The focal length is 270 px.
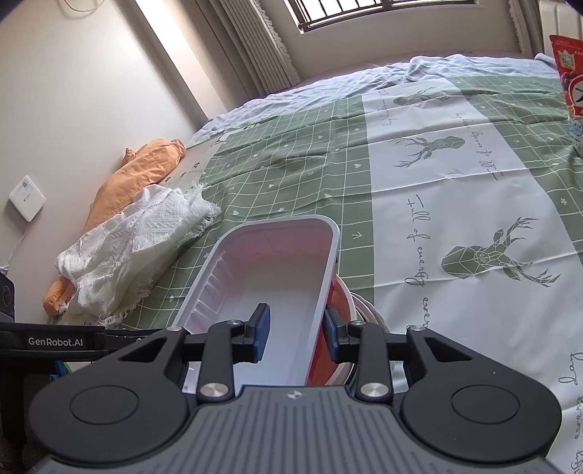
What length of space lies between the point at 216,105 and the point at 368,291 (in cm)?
181.4

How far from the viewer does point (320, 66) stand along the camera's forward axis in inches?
71.31

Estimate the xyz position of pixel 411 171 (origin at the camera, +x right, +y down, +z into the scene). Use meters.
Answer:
(0.212, -0.135, 0.451)

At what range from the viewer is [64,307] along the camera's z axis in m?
0.63

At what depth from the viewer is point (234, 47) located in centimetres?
176.7

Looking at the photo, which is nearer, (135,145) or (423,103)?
(423,103)

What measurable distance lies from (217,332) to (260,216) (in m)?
0.46

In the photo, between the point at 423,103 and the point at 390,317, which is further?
the point at 423,103

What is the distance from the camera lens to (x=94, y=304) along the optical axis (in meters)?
0.52

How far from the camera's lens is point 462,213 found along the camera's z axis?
344 mm

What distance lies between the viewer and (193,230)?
0.56 meters

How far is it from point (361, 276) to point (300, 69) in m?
2.12

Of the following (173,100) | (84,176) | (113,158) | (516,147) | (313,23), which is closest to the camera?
(516,147)

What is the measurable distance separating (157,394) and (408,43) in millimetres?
2235

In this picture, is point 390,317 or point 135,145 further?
point 135,145

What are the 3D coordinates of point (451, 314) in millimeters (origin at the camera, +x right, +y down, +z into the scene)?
(176, 77, 264)

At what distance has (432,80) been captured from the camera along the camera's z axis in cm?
70.6

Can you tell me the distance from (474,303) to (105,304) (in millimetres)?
694

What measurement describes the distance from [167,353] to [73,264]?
96.7 cm

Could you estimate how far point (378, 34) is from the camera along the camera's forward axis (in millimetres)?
1476

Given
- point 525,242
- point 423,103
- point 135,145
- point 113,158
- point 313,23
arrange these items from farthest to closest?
point 313,23, point 135,145, point 113,158, point 423,103, point 525,242

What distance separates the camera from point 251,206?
576mm

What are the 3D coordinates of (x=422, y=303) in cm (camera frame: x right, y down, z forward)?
(15.0, 6.7, 29.1)
